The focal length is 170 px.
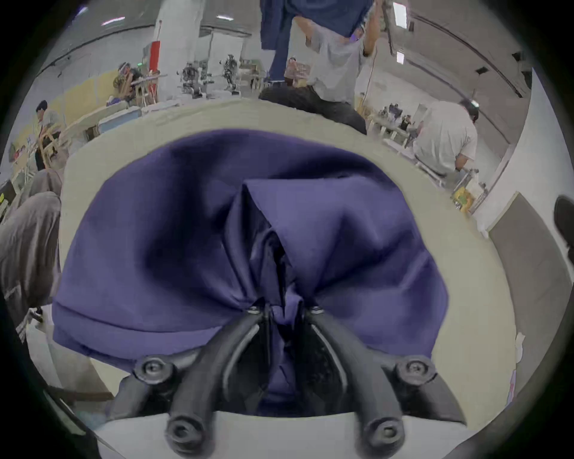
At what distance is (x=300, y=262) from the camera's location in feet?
0.332

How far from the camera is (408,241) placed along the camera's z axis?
0.460 ft

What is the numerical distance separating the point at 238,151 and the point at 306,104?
1.135 m

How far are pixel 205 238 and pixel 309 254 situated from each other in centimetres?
8.9

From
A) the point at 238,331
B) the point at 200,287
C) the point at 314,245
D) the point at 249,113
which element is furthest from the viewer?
the point at 249,113

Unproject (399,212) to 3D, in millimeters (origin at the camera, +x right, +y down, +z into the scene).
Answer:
(103, -16, 133)

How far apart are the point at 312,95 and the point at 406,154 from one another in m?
0.821

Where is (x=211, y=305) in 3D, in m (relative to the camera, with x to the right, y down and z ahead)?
(-0.062, 0.062, 0.122)

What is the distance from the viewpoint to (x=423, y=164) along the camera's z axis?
3.179ft

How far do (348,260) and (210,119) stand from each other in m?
0.592

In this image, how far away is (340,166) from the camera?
0.136 metres

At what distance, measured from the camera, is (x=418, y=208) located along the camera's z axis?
1.126 feet

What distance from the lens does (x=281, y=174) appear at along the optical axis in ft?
0.389

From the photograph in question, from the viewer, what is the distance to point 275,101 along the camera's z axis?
90.6 cm

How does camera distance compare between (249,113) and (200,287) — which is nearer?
(200,287)

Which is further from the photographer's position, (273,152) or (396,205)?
(396,205)

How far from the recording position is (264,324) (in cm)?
8.9

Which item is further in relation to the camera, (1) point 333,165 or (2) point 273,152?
(1) point 333,165

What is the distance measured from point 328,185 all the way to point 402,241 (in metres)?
0.094

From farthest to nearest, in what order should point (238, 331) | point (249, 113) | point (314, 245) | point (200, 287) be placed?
point (249, 113) > point (200, 287) > point (314, 245) > point (238, 331)

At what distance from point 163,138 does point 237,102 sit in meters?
0.576

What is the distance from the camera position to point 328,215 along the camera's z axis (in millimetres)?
105

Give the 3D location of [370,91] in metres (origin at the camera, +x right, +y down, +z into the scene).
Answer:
(3.691, -6.133, 5.264)
